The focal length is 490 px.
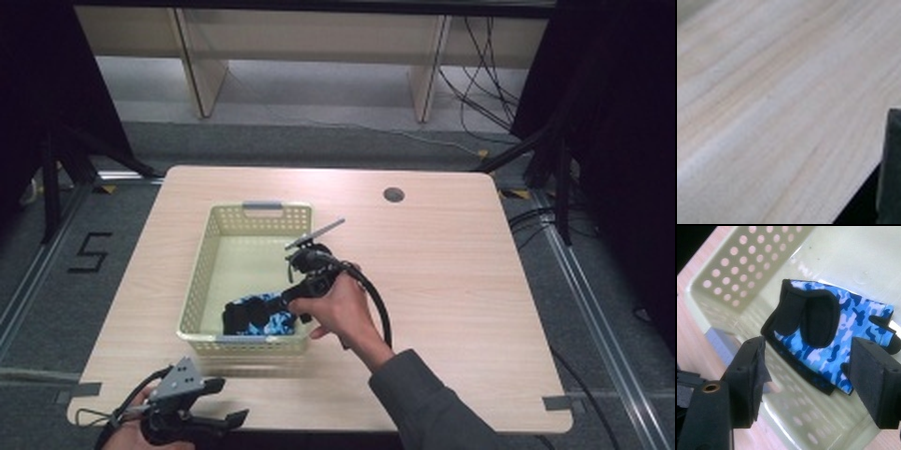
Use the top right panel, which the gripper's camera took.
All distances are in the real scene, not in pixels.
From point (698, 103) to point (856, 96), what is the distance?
0.188 feet

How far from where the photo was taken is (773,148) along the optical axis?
0.514 feet

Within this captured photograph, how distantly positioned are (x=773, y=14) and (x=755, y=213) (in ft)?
0.256

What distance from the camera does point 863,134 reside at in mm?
172

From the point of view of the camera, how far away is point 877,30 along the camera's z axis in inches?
7.87

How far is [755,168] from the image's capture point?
15.1cm

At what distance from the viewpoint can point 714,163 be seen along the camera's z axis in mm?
147

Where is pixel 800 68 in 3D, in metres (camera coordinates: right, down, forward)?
(0.003, -0.015, 0.177)

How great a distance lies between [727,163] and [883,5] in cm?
10.1

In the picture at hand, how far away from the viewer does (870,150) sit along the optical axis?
170 millimetres

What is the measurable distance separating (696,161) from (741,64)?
41mm

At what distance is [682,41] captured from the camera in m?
0.165

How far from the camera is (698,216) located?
13.7 centimetres

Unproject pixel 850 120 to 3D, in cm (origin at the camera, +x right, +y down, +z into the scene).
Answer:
(2.0, 0.3, 17.3)

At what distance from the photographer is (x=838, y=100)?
176 mm

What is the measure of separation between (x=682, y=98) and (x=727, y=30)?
0.034 m

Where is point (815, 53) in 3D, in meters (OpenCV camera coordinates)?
(0.009, -0.021, 0.183)
